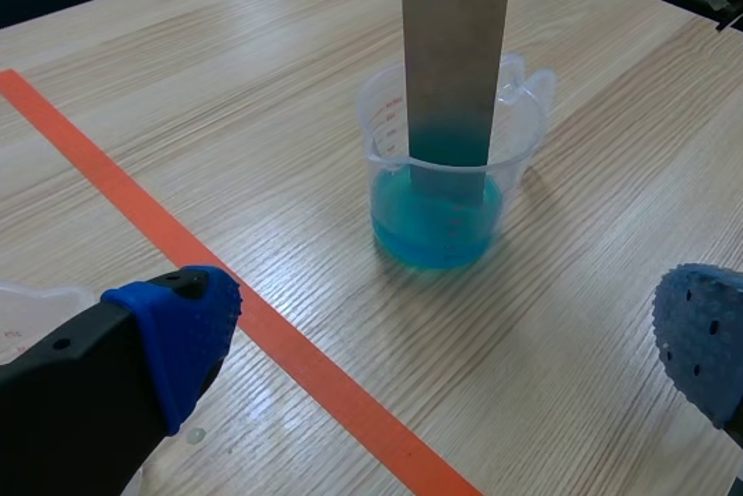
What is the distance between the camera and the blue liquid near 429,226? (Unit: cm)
28.2
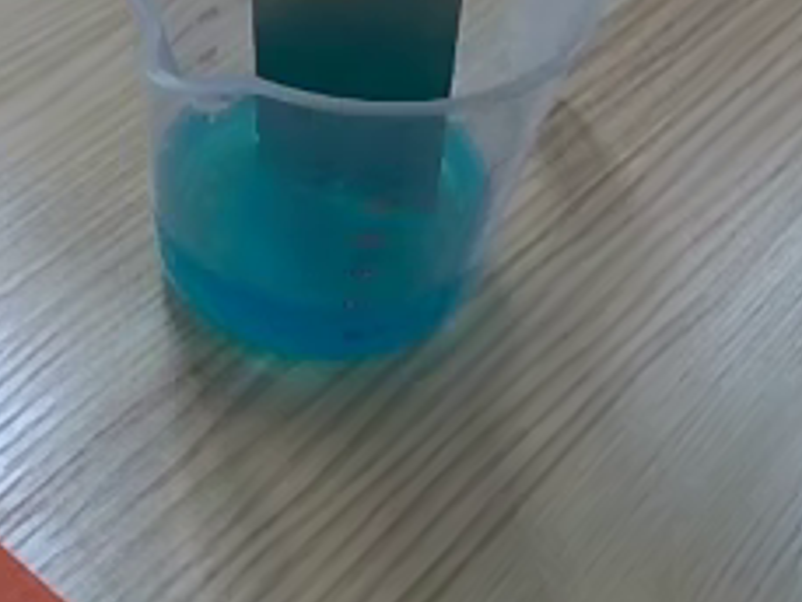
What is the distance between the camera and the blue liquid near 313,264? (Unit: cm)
28.4
